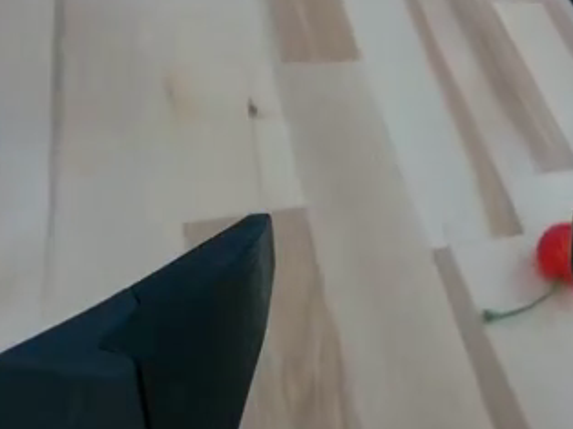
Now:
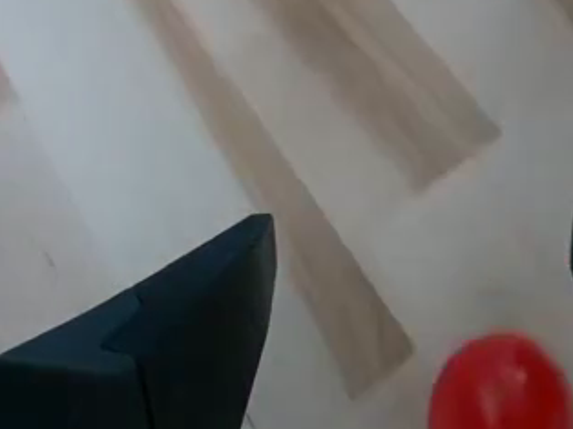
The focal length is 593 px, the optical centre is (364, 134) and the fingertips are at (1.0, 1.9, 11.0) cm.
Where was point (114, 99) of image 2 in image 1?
[406, 80]
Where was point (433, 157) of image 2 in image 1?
[547, 163]
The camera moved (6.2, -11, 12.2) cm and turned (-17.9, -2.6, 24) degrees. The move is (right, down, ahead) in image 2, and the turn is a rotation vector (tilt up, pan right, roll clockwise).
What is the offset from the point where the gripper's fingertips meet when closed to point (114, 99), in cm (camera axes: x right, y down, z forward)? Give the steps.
Same point in image 1: (406, 80)
Lens distortion: small
Without the rotation = (406, 80) rotated by (17.9, 2.6, -24) degrees = (369, -134)
Shift in x = 369 - 114 = 255 px
Pixels from centre = 369 - 364 = 5 px
Depth = (focal length · move right - pixels from centre · move ahead) / shift = (593 · 6.2 - 5 · 12.2) / 255 = (3676.6 - 61) / 255 = 3615.6 / 255 = 14.2 cm
Right of the camera = (x - centre x) · depth / focal length = (114 - 364) · 14.2 / 593 = -6.0 cm
Down from the camera = (y - centre y) · depth / focal length = (99 - 134) · 14.2 / 593 = -0.8 cm
Offset = (right, down, depth) - fingertips = (-6.0, -0.8, 14.2) - (1.0, 1.9, 11.0) = (-7.0, -2.7, 3.2) cm
Is that point where the fingertips would close? no
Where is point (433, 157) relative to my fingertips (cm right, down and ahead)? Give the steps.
Same point in image 1: (547, 163)
Lens distortion: small
Without the rotation = (547, 163) rotated by (17.9, 2.6, -24) degrees = (543, -112)
Shift in y = -112 - 157 = -269 px
Pixels from centre = -112 - 134 = -246 px
Depth = (focal length · move down - pixels from centre · move ahead) / shift = (593 · (-11) - (-246) · 12.2) / (-269) = (-6523 - (-3001.2)) / (-269) = -3521.8 / (-269) = 13.1 cm
Right of the camera = (x - centre x) · depth / focal length = (433 - 364) · 13.1 / 593 = 1.5 cm
Down from the camera = (y - centre y) · depth / focal length = (157 - 134) · 13.1 / 593 = 0.5 cm
Offset = (right, down, depth) - fingertips = (1.5, 0.5, 13.1) - (1.0, 1.9, 11.0) = (0.5, -1.4, 2.1) cm
Is that point where the fingertips would close? no
